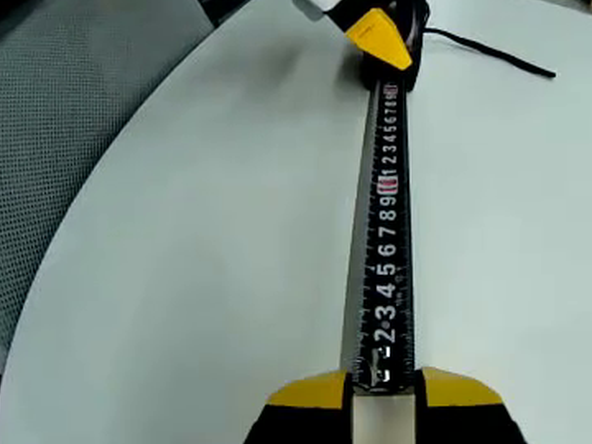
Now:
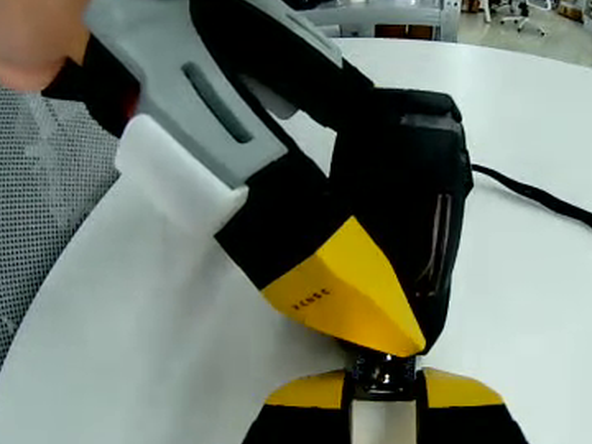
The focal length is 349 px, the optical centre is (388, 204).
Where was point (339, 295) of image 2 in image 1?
[377, 27]
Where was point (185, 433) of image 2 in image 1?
[277, 134]
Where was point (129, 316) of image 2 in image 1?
[229, 99]
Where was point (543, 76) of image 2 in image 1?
[491, 0]
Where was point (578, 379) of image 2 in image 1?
[498, 114]
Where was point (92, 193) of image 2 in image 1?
[170, 63]
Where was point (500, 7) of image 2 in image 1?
out of view
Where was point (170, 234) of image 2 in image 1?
[249, 66]
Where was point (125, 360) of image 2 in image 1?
[230, 115]
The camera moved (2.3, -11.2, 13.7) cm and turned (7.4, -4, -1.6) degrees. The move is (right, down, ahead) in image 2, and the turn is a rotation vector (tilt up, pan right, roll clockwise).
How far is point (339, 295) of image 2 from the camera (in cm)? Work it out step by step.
Same point in image 1: (377, 27)
Lens distortion: too large to triangulate
Depth by eye ≈ 8.6 cm
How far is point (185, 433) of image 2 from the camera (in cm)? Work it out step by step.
Same point in image 1: (277, 134)
Lens distortion: too large to triangulate
Depth by eye ≈ 9.9 cm
